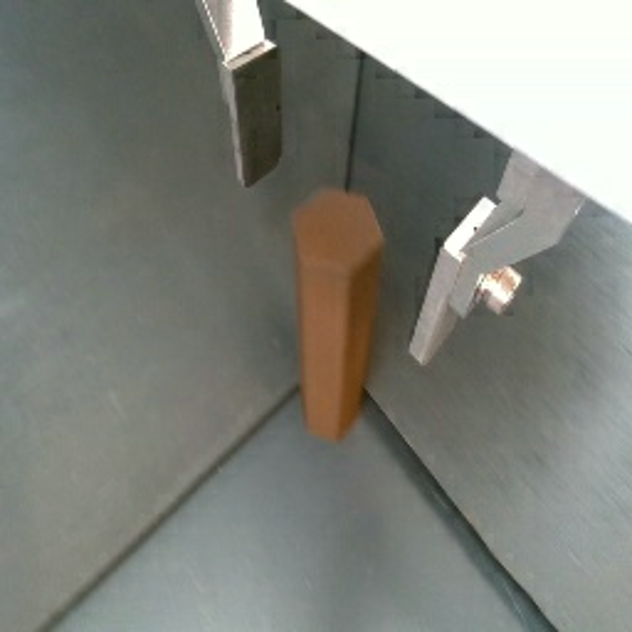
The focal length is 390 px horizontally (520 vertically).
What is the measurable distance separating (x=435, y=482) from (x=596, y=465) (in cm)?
6.9

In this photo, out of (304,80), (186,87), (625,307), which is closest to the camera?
(625,307)

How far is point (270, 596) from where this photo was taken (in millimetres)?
173

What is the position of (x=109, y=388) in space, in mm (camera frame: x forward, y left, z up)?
(168, 87, -23)

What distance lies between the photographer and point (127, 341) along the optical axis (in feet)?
0.560

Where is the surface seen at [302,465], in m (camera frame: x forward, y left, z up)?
(0.201, 0.003, -0.057)

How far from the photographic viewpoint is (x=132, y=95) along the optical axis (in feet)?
0.548

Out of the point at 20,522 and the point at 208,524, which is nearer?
the point at 20,522

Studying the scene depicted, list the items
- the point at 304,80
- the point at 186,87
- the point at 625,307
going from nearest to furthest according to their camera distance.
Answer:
the point at 625,307
the point at 186,87
the point at 304,80

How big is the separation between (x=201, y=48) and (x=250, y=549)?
178 millimetres

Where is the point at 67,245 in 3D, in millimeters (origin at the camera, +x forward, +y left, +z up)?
(159, 100, 23)

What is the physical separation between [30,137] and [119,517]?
12.6 centimetres

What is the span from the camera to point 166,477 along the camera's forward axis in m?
0.182

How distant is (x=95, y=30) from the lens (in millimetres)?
160

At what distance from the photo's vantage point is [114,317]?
16.8 centimetres

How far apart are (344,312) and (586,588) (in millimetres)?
127

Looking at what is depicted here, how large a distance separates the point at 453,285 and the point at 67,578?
18.0cm

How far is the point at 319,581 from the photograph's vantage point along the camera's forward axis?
0.176m

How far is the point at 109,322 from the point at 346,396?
109 millimetres

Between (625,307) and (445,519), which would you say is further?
(445,519)

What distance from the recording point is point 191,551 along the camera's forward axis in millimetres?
182

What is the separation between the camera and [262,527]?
187mm
